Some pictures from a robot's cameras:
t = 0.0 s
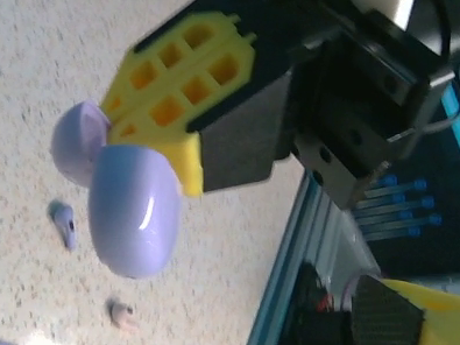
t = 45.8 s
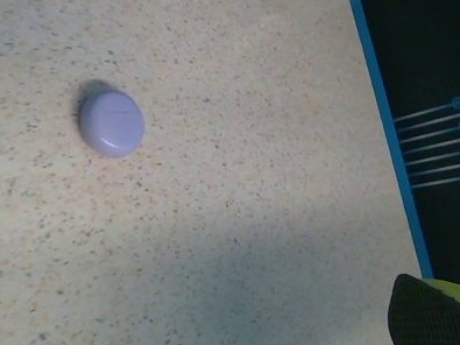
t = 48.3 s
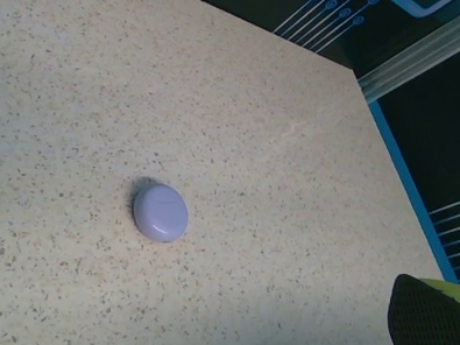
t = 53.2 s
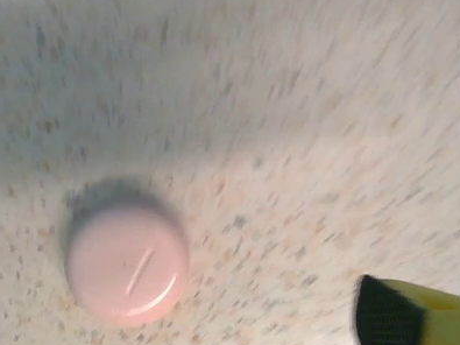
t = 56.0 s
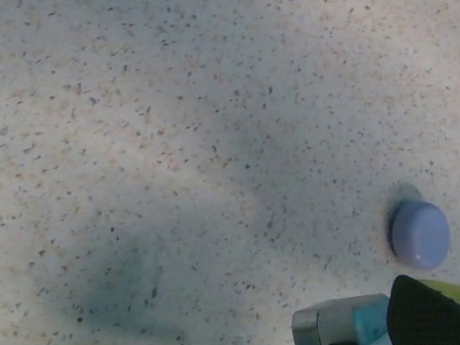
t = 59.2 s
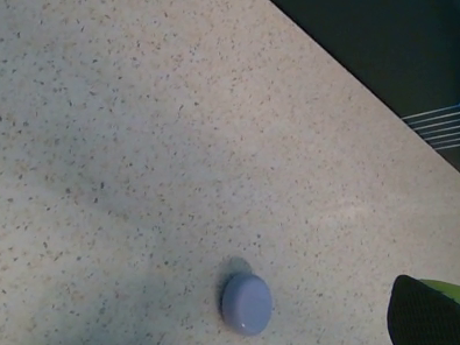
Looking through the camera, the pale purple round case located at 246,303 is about 36 cm away.
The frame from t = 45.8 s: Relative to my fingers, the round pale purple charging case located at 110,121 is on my left.
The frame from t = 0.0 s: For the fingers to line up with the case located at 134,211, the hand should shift 1 cm left.
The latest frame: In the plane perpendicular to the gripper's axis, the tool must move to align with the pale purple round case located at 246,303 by 6 cm right and 21 cm down.
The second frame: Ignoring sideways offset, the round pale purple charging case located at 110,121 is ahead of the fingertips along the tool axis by 22 cm.
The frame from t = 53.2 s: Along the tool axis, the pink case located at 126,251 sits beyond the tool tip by 7 cm.
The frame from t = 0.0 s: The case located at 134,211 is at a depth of 12 cm.
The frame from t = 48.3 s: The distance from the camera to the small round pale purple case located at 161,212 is 37 cm.
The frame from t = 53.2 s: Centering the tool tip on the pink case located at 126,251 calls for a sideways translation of 2 cm left.
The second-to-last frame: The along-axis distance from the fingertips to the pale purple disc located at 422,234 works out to 19 cm.
